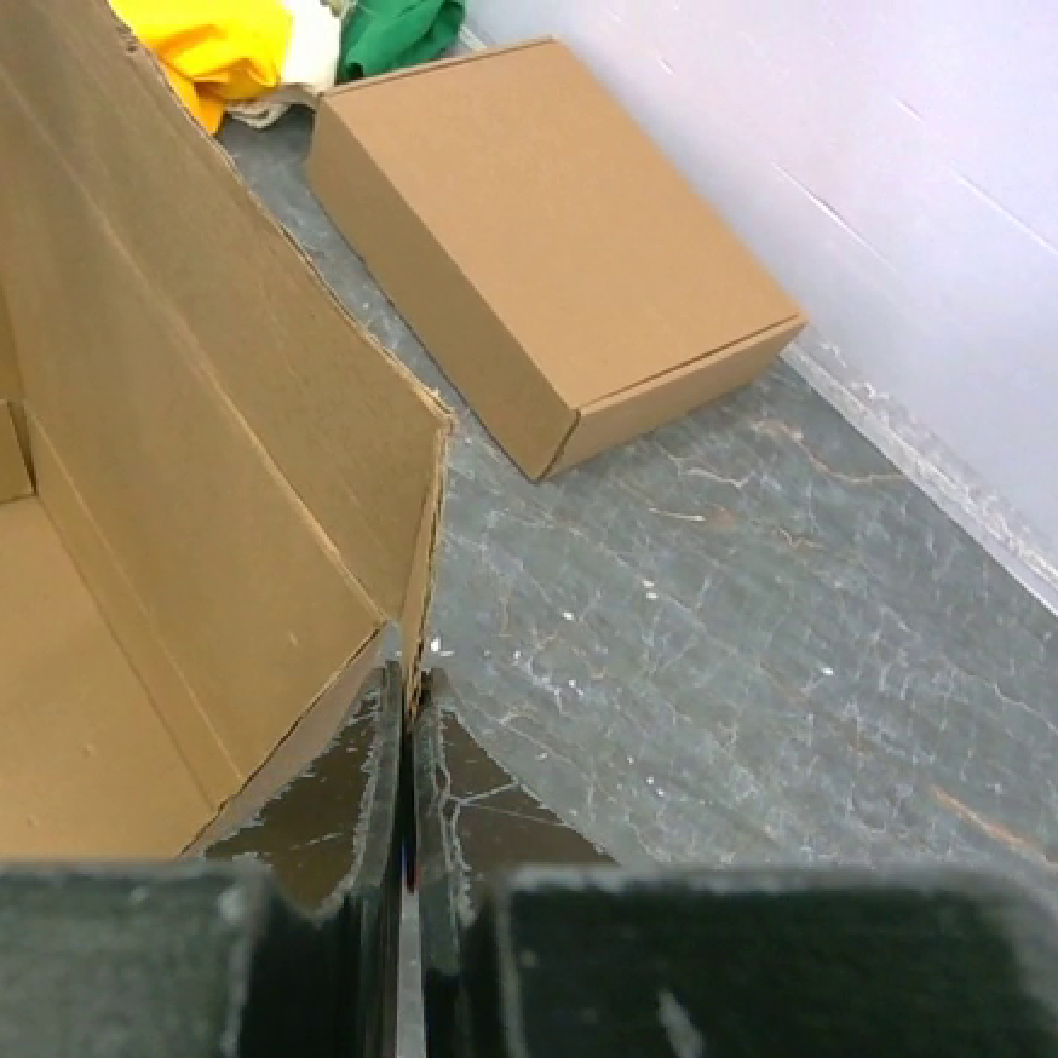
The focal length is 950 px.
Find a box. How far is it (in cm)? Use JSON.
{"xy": [584, 301], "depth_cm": 51.7}
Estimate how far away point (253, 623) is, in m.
0.24
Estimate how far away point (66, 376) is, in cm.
30.9
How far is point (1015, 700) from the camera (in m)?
0.54
